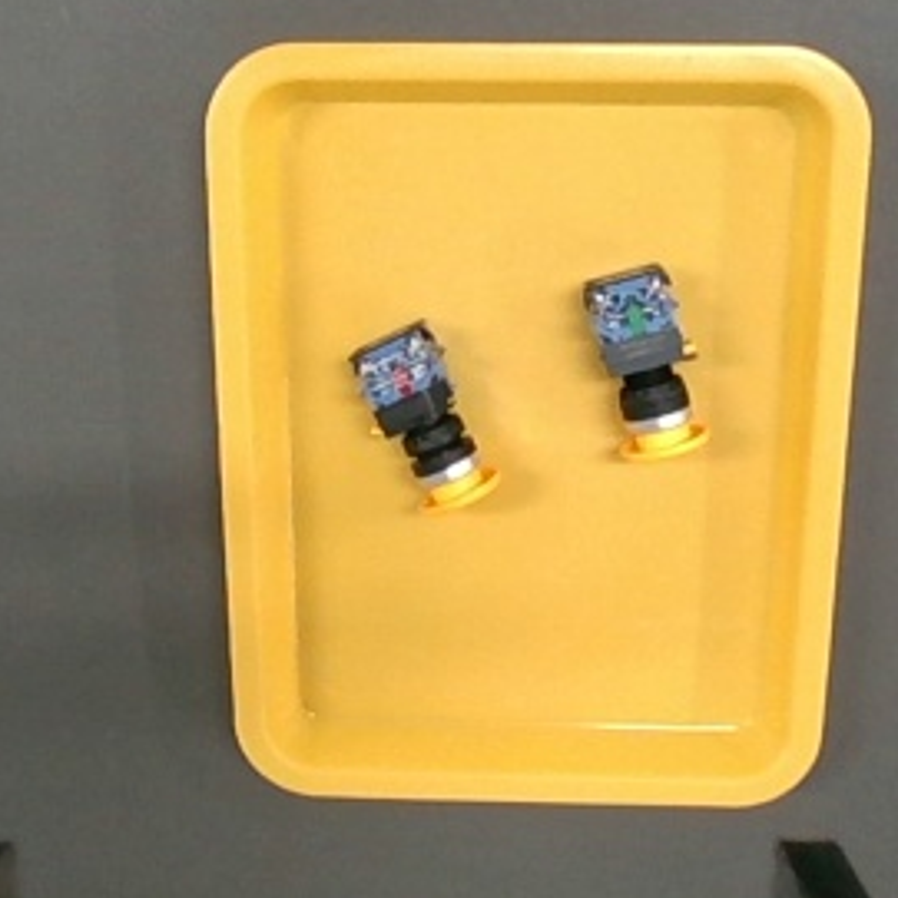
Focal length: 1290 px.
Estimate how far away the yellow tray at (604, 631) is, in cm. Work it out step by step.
True size ≈ 33.3 cm
Opposite edges: (533, 799), (540, 47)
Size in the image = √((540 − 533)² + (799 − 47)²) = 752 px
Distance from the camera = focal length × true size ÷ size in the image = 1290 × 33.3 ÷ 752 = 57.1 cm
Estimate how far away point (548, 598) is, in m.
0.59
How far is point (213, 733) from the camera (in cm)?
61.9
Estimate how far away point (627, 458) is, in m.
0.57
